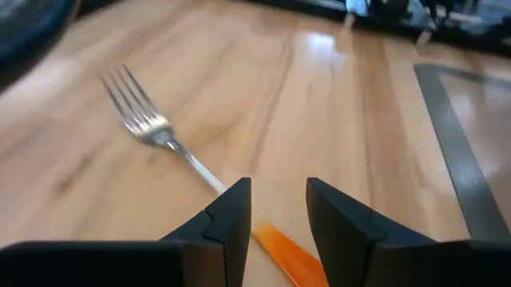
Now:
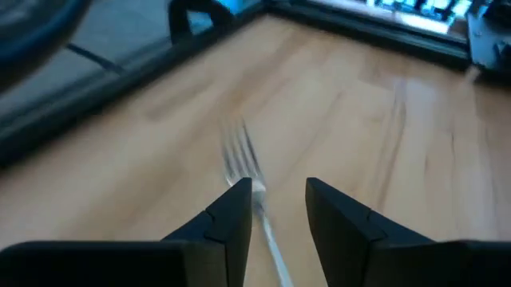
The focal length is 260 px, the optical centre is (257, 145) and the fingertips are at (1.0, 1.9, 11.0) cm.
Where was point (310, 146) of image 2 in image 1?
[201, 87]
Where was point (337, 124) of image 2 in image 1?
[227, 68]
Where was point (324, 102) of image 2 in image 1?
[215, 51]
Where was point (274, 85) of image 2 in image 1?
[164, 40]
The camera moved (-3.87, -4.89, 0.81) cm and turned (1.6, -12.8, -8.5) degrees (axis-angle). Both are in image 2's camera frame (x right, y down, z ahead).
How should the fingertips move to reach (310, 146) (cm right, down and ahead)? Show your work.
Match in image 1: (201, 87)
Lens distortion: small
With the camera's turn undone = (201, 87) rotated by (-1.6, 12.8, 8.5) degrees = (268, 92)
Disparity in y = 92 - 146 = -54 px
Pixels from centre = 92 - 145 = -53 px
Depth = (focal length × move down - pixels from centre × move ahead) / disparity = (260 × (-4.89) - (-53) × 0.81) / (-54) = (-1271.4 - (-42.93)) / (-54) = -1228.47 / (-54) = 22.7 cm
Right of the camera = (x - centre x) × depth / focal length = (310 - 257) × 22.7 / 260 = 4.6 cm
Down from the camera = (y - centre y) × depth / focal length = (146 - 145) × 22.7 / 260 = 0.1 cm
From the fingertips = (right, down, depth) - fingertips = (4.6, 0.1, 22.7) - (1.0, 1.9, 11.0) = (3.6, -1.8, 11.7) cm
Between the fingers? no
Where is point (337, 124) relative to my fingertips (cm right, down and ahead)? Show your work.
Match in image 1: (227, 68)
Lens distortion: small
With the camera's turn undone = (227, 68) rotated by (-1.6, 12.8, 8.5) degrees = (296, 76)
Disparity in y = 76 - 124 = -48 px
Pixels from centre = 76 - 145 = -69 px
Depth = (focal length × move down - pixels from centre × move ahead) / disparity = (260 × (-4.89) - (-69) × 0.81) / (-48) = (-1271.4 - (-55.89)) / (-48) = -1215.51 / (-48) = 25.3 cm
Right of the camera = (x - centre x) × depth / focal length = (337 - 257) × 25.3 / 260 = 7.8 cm
Down from the camera = (y - centre y) × depth / focal length = (124 - 145) × 25.3 / 260 = -2.0 cm
From the fingertips = (right, down, depth) - fingertips = (7.8, -2.0, 25.3) - (1.0, 1.9, 11.0) = (6.8, -3.9, 14.3) cm
Between the fingers? no
